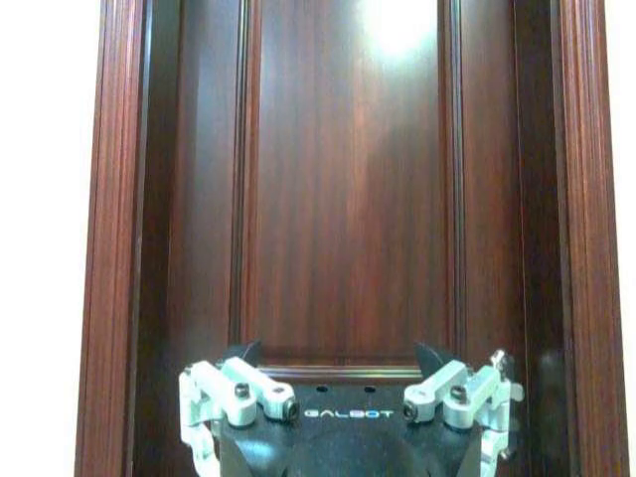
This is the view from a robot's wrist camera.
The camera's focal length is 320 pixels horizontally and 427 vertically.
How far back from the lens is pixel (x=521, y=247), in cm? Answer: Around 60.1 cm.
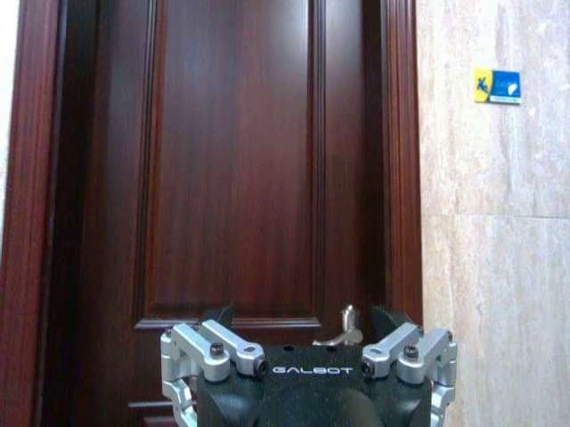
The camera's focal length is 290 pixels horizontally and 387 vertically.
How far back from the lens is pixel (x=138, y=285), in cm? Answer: Around 65.3 cm.
